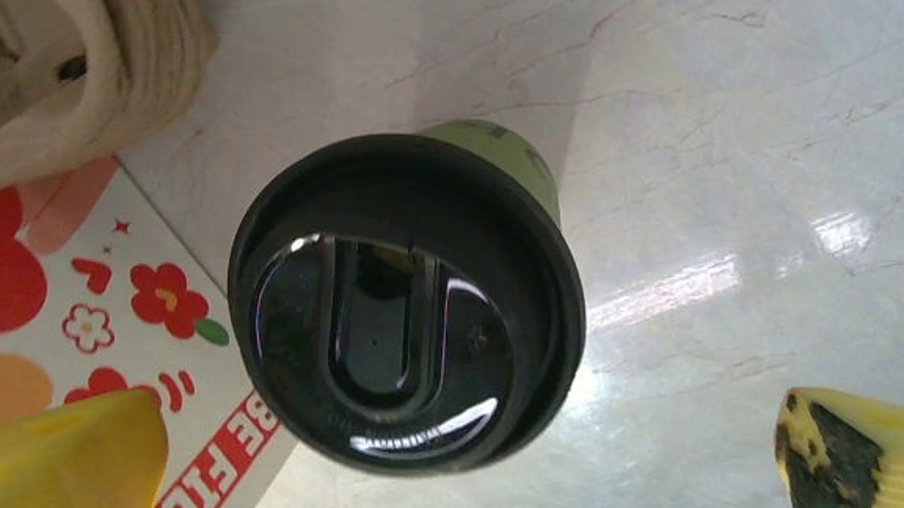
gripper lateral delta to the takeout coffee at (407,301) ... Left by 1.3 cm
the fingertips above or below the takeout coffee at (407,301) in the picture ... Below
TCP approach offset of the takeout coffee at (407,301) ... 3.8 cm
